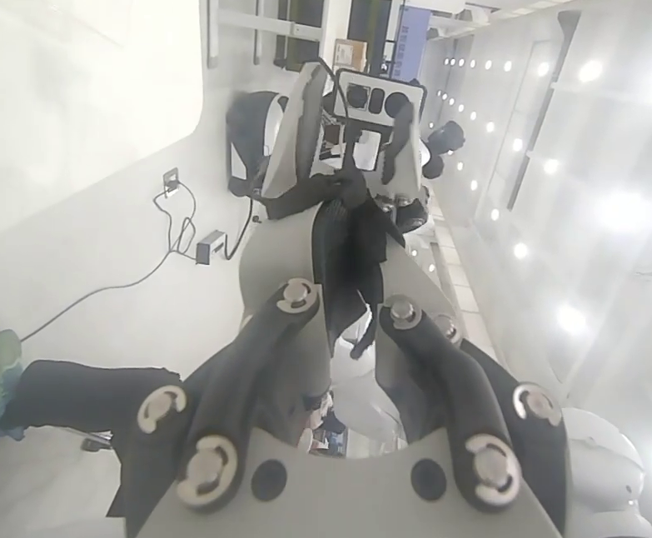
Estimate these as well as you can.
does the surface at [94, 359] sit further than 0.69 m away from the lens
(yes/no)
Yes.
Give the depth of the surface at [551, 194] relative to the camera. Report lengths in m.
5.22 m.
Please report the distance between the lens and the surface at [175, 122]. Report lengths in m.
0.45 m.
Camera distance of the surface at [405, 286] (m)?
0.10 m.
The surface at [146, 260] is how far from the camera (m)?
1.70 m.
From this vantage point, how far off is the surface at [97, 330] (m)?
1.51 m.
